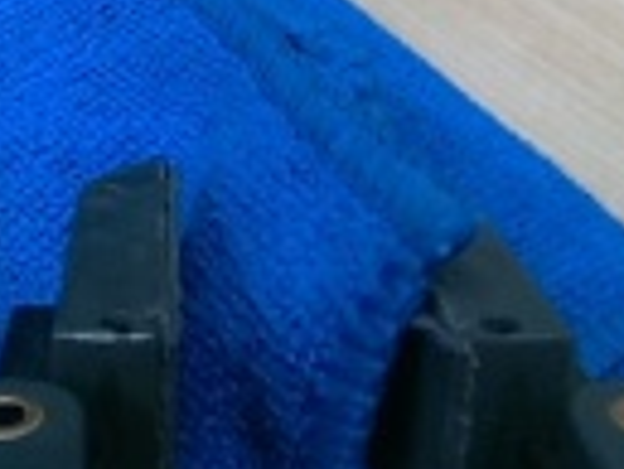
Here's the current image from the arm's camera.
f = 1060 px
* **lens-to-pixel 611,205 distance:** 183 mm
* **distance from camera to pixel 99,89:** 109 mm
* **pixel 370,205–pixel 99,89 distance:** 37 mm
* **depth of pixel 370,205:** 88 mm
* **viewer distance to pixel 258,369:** 90 mm
